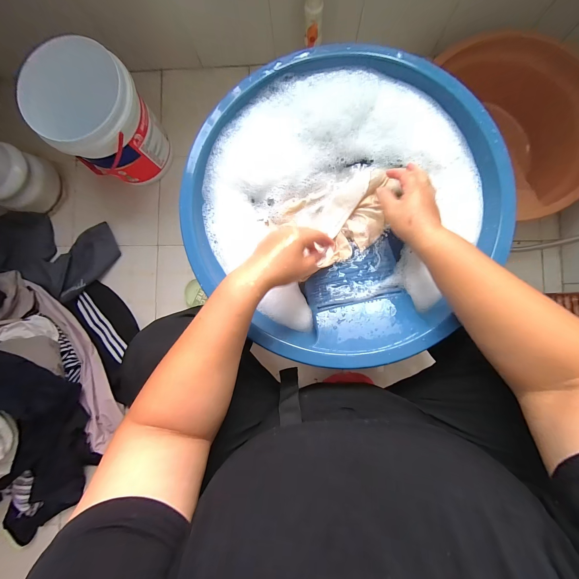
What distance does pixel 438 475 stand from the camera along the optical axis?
7.12 inches

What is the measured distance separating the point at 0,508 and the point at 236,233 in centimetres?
129.8

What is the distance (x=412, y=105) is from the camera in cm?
40.0

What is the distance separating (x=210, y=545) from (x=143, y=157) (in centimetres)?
86.6

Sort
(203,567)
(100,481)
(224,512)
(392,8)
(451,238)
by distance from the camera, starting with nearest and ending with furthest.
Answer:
1. (203,567)
2. (224,512)
3. (100,481)
4. (451,238)
5. (392,8)

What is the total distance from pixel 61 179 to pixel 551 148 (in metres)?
1.53

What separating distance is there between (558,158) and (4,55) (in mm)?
1900

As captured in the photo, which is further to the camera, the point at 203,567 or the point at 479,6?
the point at 479,6

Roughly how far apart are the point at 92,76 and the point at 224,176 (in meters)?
0.59

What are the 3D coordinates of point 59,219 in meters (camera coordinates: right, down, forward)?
(-0.768, -0.234, 0.823)

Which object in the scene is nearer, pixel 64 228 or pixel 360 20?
pixel 360 20

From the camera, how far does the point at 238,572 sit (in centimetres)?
15.6

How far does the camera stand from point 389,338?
0.36 m

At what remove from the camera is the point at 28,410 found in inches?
25.79

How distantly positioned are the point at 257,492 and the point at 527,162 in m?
1.08

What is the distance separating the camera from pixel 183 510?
210 mm

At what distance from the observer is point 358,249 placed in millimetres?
417

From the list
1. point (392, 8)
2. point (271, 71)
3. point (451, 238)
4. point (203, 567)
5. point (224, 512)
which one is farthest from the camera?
point (392, 8)

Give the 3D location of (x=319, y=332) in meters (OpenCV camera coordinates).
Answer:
(0.046, 0.066, 0.380)

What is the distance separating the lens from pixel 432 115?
398 millimetres

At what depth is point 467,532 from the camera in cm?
15.2

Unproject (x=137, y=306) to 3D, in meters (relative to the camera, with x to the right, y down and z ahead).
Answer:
(-0.503, 0.057, 0.819)

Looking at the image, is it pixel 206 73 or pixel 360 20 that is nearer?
pixel 360 20
